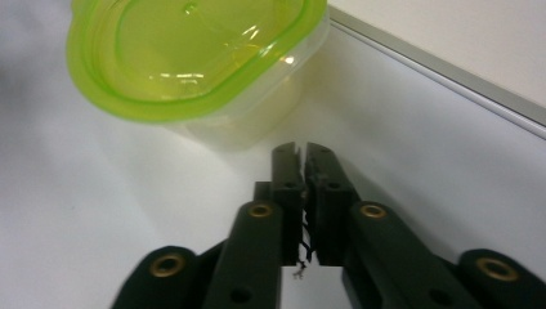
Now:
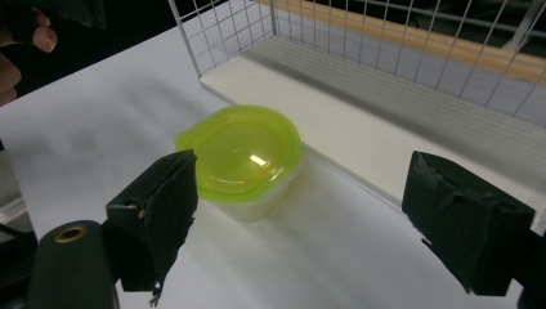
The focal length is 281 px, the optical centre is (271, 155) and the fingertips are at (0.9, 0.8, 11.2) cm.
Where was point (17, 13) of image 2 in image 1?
out of view
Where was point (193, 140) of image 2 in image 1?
[109, 8]
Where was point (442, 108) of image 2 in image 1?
out of view
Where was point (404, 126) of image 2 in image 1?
out of view
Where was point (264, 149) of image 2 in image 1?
[246, 2]
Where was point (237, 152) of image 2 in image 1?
[190, 14]
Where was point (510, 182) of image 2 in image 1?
out of view
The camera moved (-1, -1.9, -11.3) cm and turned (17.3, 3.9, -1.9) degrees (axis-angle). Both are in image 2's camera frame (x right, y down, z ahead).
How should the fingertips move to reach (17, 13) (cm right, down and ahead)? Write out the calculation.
In image 1: out of view, so can't triangulate
Depth by eye ≈ 21.6 cm
Right of the camera ≈ -19.7 cm
Down from the camera ≈ -11.0 cm
Offset = (right, down, depth) - fingertips = (-19.7, -11.0, 21.6) - (0.9, 0.8, 11.2) = (-20.6, -11.8, 10.4) cm
Between the fingers? no
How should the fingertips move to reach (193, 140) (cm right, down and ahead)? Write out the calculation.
In image 1: (109, 8)
Lens distortion: small
Corrected for the turn = (109, 8) rotated by (-17.3, -3.9, 1.9) degrees = (105, 95)
Shift in x = 105 - 193 = -88 px
Pixels from centre = 105 - 271 = -166 px
Depth = (focal length · move right - pixels from centre · move ahead) / shift = (281 · (-1) - (-166) · (-11.3)) / (-88) = (-281 - 1875.8) / (-88) = -2156.8 / (-88) = 24.5 cm
Right of the camera = (x - centre x) · depth / focal length = (193 - 271) · 24.5 / 281 = -6.8 cm
Down from the camera = (y - centre y) · depth / focal length = (140 - 155) · 24.5 / 281 = -1.3 cm
Offset = (right, down, depth) - fingertips = (-6.8, -1.3, 24.5) - (0.9, 0.8, 11.2) = (-7.7, -2.1, 13.3) cm
Between the fingers? no
